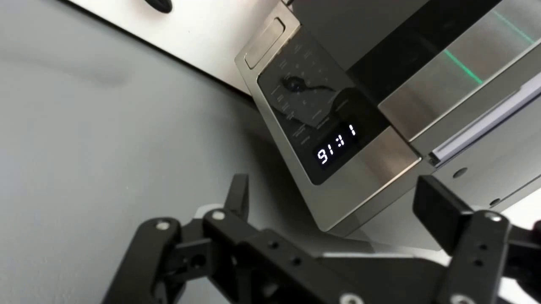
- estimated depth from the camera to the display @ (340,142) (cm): 28
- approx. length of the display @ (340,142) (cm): 5
